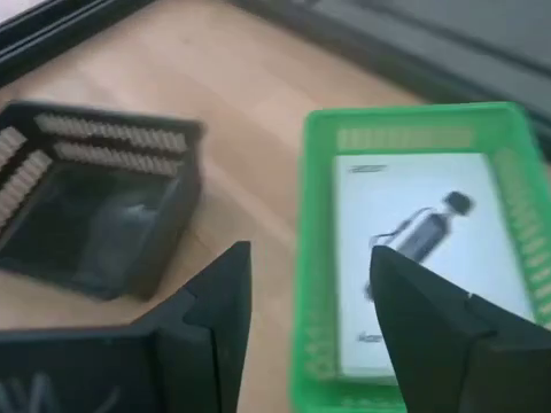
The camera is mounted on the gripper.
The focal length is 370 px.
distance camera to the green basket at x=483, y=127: 208 mm
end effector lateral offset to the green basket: 101 mm to the right
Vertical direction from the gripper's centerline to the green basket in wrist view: up
